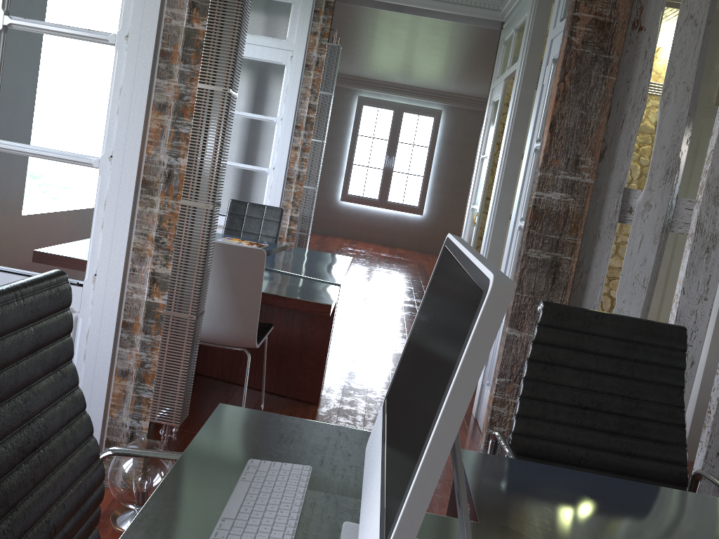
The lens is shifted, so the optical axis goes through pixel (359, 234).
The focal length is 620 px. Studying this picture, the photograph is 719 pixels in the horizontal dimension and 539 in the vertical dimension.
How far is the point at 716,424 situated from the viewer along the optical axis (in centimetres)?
210

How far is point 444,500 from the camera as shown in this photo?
2.62 m

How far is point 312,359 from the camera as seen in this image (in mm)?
3390

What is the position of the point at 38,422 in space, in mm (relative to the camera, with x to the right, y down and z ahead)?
(-532, 313, 1033)

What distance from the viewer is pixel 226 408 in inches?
53.7

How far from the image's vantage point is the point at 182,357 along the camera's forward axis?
2.19m

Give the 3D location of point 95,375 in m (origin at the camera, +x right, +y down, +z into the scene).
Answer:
(-0.95, 0.51, 2.25)

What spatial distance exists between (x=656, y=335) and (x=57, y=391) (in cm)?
151

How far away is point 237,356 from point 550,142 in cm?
220

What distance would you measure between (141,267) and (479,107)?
1008cm

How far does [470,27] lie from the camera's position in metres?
6.60

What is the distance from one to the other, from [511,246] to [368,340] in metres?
1.78

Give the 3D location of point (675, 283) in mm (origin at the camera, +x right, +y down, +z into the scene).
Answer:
(2237, 343, 4406)

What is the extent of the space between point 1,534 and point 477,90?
10443 mm

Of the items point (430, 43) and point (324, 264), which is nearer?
point (324, 264)

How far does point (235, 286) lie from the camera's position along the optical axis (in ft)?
8.45

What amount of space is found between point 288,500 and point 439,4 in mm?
5010

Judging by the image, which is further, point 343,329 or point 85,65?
point 343,329

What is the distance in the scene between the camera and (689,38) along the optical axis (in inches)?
78.2

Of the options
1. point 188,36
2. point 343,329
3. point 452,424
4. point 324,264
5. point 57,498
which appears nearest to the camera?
point 452,424

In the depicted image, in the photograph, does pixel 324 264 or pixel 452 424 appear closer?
pixel 452 424

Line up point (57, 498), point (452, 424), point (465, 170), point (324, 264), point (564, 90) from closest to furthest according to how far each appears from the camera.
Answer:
point (452, 424), point (57, 498), point (564, 90), point (324, 264), point (465, 170)

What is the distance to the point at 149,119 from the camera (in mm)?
2165
